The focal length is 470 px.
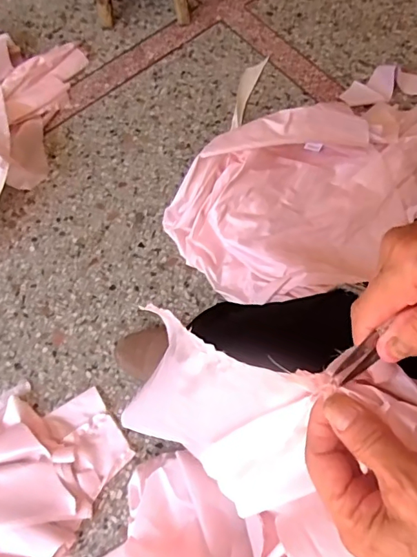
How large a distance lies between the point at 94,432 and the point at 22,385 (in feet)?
0.490

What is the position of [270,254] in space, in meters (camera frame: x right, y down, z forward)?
(0.106, -0.042, 0.809)

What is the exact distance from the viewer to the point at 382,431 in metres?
0.253

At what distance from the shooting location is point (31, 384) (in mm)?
815

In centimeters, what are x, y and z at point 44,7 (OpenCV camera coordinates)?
(-38.2, -63.4, 110.7)

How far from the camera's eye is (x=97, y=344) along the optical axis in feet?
2.746

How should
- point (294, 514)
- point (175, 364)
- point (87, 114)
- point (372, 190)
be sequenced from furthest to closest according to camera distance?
point (87, 114) → point (372, 190) → point (175, 364) → point (294, 514)

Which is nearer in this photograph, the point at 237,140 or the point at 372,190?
the point at 237,140

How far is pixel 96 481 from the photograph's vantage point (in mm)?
757

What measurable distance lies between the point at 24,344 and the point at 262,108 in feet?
2.180

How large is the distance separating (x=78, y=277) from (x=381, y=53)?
82.6cm

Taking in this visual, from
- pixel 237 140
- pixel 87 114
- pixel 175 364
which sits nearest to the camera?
pixel 175 364

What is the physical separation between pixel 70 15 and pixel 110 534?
3.517 feet

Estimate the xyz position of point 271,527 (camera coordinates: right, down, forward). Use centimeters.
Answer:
(5.8, 22.6, 43.6)

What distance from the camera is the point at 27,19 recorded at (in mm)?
1098

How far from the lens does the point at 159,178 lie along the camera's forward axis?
3.113ft

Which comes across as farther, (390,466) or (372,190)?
(372,190)

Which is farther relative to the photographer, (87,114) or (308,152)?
(87,114)

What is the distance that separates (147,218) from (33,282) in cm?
23.9

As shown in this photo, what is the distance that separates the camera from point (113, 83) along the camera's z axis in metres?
1.028

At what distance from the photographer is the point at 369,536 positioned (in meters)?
0.242

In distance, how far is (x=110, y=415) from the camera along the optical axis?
79.2cm

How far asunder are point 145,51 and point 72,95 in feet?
0.643
